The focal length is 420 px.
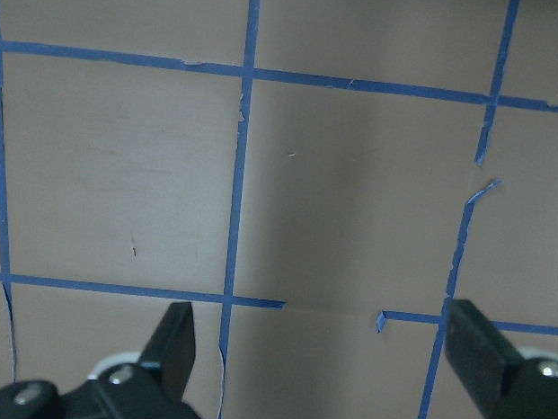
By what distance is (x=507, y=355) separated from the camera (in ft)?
0.348

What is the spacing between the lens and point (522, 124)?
413 mm

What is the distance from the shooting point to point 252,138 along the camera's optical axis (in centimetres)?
41.7

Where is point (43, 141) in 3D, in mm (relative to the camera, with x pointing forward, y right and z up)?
(418, -232, 67)

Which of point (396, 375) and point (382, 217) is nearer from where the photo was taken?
point (382, 217)

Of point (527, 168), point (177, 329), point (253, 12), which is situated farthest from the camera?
point (527, 168)

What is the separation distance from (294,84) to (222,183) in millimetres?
121

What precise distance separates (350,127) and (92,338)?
0.363 m

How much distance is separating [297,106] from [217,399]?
34.3 centimetres

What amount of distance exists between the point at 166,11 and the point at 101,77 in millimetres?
88

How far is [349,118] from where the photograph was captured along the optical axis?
1.353 feet

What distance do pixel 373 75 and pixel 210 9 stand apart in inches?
6.47

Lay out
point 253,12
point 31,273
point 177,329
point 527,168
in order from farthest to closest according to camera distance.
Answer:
1. point 31,273
2. point 527,168
3. point 253,12
4. point 177,329

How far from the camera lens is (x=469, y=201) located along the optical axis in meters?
0.431

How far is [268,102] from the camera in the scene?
0.409 m

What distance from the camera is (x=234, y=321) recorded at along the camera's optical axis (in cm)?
46.5

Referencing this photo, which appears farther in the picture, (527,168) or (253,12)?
(527,168)

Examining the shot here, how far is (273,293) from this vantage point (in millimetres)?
457

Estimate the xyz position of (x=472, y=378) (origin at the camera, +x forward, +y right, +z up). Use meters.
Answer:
(0.121, 0.056, -0.049)

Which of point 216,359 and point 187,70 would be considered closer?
point 187,70

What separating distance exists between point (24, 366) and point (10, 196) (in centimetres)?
19.8

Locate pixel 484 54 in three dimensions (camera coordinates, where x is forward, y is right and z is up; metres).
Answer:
(0.398, 0.197, 0.149)

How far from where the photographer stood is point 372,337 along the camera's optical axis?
0.469 m
